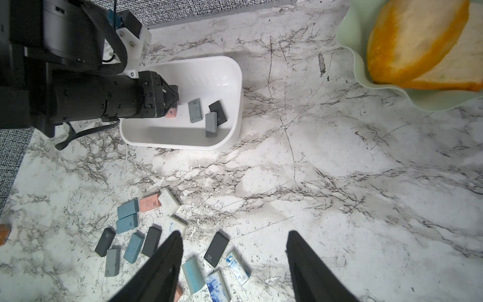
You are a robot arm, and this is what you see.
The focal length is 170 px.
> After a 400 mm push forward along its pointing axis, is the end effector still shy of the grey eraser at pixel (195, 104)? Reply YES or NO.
NO
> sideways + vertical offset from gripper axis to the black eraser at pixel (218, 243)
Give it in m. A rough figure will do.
Left by 0.03 m / down by 0.18 m
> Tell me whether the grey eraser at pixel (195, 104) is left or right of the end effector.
Left
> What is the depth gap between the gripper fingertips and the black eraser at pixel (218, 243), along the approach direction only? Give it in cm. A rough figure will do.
Approximately 12 cm
